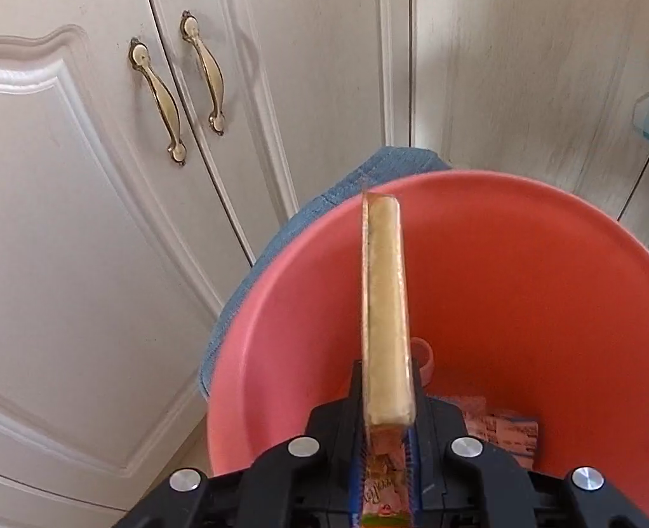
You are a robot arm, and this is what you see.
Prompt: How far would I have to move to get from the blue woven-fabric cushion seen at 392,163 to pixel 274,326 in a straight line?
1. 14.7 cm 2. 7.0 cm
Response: 1

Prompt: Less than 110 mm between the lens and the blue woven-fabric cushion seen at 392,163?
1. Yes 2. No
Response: 2

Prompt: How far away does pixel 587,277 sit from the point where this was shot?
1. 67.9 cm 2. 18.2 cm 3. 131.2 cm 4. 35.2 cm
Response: 2

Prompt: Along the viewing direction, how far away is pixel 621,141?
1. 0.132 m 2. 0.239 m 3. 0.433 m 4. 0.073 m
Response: 3

